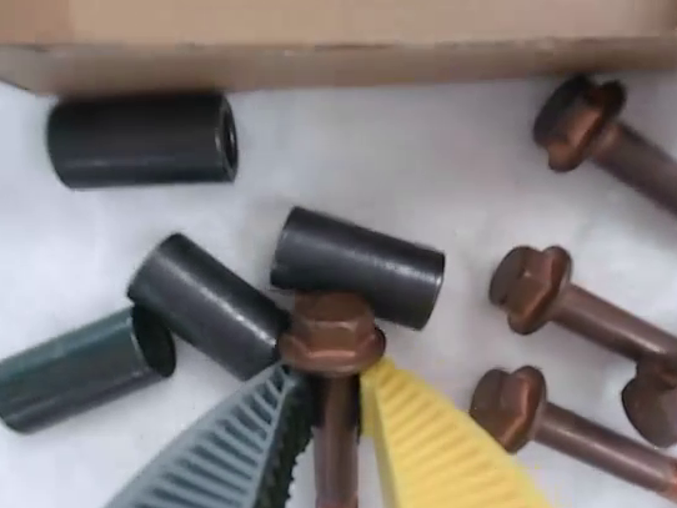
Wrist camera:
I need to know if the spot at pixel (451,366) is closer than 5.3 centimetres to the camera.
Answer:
No.
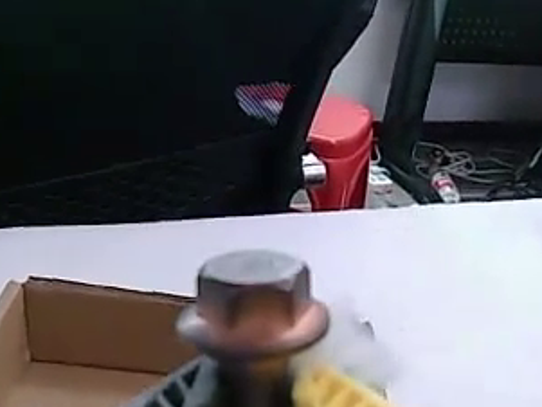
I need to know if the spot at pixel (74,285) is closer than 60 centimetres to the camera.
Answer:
Yes.
